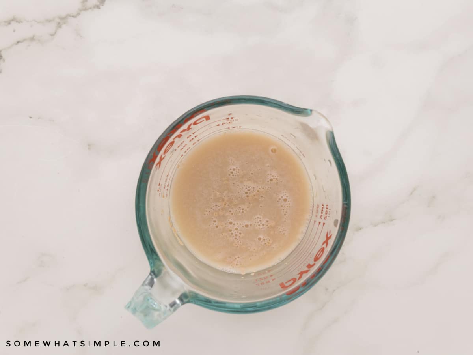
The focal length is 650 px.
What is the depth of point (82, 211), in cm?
34.8
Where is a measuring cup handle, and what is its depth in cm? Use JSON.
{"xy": [157, 298], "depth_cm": 29.3}
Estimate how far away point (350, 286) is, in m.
0.349
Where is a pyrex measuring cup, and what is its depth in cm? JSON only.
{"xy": [203, 277], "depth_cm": 31.9}
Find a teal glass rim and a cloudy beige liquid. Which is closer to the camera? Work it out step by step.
Teal glass rim: pixel (241, 305), depth ≈ 29.4 cm
Cloudy beige liquid: pixel (241, 200), depth ≈ 32.8 cm
Depths: 29.4 < 32.8
Closer: teal glass rim
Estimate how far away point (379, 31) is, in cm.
35.5
